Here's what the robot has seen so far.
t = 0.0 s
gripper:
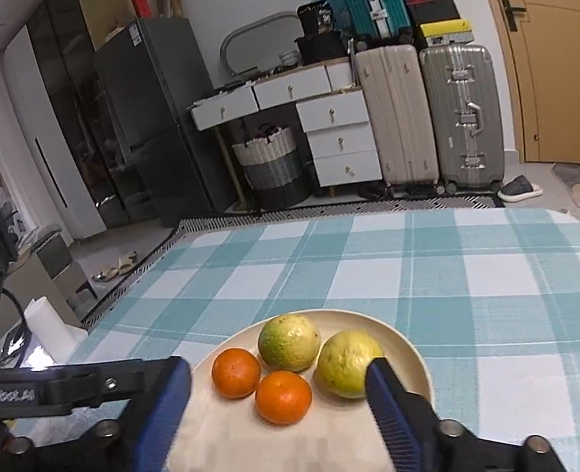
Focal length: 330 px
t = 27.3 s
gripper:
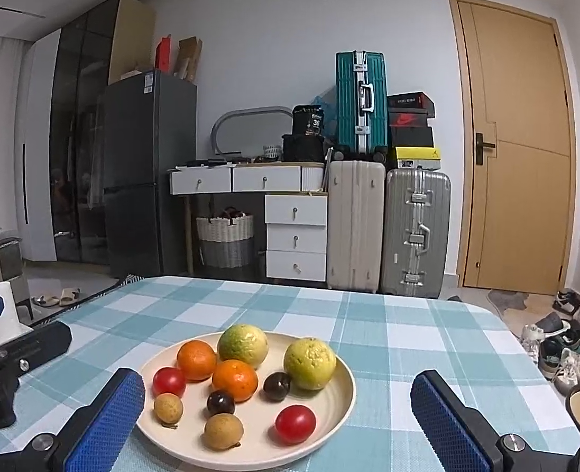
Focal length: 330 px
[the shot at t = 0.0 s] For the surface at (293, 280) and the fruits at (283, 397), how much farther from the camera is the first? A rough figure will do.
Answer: 0.2 metres
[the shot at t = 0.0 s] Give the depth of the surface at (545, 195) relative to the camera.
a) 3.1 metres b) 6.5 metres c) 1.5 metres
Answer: c) 1.5 metres
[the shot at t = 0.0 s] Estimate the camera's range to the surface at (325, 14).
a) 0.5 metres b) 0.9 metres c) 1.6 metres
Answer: c) 1.6 metres
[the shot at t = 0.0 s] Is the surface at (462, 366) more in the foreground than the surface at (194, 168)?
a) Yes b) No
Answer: a) Yes
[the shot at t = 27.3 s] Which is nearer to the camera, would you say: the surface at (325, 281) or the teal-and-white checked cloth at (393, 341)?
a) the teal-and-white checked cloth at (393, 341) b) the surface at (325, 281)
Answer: a) the teal-and-white checked cloth at (393, 341)
